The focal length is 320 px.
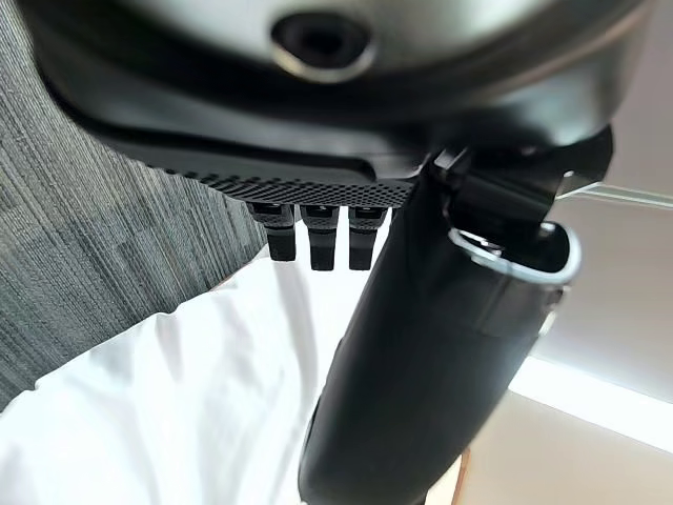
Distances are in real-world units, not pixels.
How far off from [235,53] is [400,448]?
3.20 inches

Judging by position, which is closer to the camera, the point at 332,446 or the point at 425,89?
the point at 425,89

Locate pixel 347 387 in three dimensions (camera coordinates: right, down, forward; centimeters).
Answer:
(-0.1, 2.9, 7.5)

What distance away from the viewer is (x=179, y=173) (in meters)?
0.07

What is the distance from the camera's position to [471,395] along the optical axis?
0.215 ft

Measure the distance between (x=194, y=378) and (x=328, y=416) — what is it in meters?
0.32

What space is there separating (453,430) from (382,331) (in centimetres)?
2.7

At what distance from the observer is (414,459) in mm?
74

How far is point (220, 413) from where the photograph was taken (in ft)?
1.06

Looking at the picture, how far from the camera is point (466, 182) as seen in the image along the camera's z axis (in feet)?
0.20

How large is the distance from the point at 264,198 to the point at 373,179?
35 millimetres

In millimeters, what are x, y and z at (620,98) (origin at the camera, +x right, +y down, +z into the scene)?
(44, -27, 52)

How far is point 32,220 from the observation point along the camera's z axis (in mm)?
556

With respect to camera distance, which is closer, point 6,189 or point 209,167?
point 209,167

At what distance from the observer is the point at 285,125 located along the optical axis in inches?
2.04

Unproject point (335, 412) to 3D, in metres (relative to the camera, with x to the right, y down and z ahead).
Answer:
(-0.004, 0.036, 0.078)

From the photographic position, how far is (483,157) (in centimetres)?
6.1

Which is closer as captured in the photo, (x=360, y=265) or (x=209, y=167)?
(x=209, y=167)

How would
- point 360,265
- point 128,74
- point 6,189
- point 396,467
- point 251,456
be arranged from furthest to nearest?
point 6,189 > point 251,456 > point 360,265 > point 396,467 > point 128,74

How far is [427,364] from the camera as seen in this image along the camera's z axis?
0.211ft

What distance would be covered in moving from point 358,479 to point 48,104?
0.76 meters

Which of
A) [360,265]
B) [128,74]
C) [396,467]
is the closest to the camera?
[128,74]

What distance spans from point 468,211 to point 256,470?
1.070 feet
